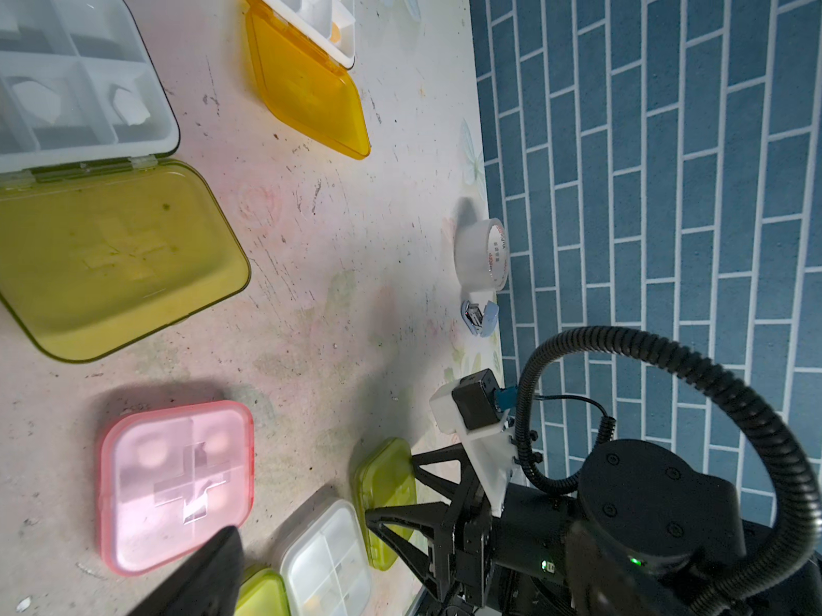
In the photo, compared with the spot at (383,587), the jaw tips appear higher.
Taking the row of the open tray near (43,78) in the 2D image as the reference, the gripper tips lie below it.
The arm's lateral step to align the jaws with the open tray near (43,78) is 5.5 inches to the left.
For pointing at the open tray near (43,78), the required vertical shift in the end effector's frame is up.
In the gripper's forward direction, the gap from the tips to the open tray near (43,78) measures 4.0 inches.
